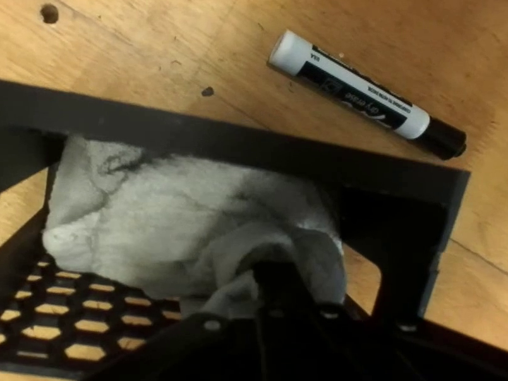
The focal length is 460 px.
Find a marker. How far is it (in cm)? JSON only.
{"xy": [298, 57], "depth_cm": 23.6}
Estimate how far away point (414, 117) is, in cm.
24.8
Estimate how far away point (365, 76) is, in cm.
24.4
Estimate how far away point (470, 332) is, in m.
0.293
